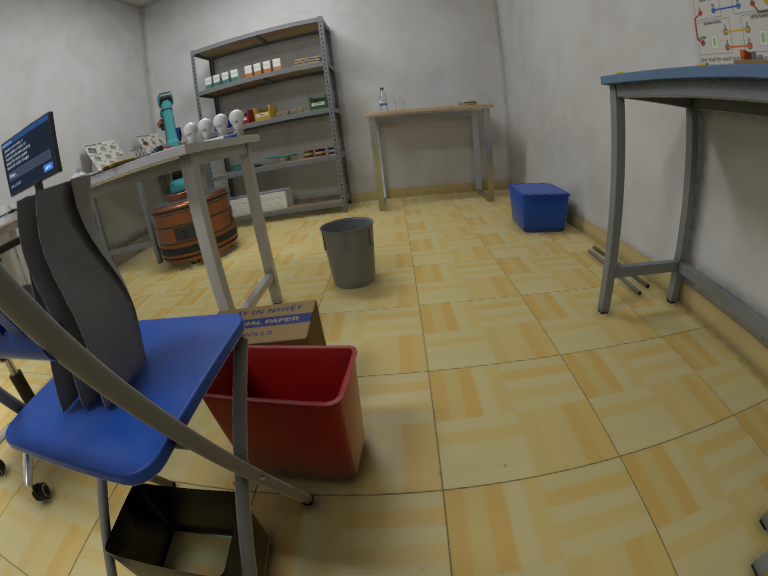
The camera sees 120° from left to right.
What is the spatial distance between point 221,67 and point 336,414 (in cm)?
354.5

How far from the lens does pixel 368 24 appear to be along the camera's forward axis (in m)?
2.684

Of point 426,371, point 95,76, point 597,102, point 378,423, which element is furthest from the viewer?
point 95,76

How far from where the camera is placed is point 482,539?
1.784ft

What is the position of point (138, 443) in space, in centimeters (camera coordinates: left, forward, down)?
(25.7, 29.9, 16.3)

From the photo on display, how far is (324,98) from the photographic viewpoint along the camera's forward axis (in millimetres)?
2875

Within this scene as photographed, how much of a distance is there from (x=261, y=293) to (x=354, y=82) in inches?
96.71

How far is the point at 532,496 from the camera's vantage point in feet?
1.994

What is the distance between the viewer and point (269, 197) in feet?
9.890

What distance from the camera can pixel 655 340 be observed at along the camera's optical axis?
3.183 feet

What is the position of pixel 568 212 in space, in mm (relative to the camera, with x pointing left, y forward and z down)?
(-1202, 2140, -492)

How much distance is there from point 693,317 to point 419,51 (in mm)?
2963

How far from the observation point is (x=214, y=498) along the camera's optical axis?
1.742 ft

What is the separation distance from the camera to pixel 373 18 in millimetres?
2658

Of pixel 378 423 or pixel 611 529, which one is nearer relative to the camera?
pixel 611 529

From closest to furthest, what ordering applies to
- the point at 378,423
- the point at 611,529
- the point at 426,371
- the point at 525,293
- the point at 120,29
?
1. the point at 611,529
2. the point at 378,423
3. the point at 426,371
4. the point at 525,293
5. the point at 120,29

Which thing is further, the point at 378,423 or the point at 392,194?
the point at 392,194

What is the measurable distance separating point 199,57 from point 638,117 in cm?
338.5

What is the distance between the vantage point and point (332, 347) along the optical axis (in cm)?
74.9

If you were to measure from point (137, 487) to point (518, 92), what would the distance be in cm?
334.7

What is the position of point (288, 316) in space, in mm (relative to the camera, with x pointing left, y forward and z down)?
(246, 917, 73)

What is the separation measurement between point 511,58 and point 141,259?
3.625 metres

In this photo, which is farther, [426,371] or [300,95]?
[300,95]
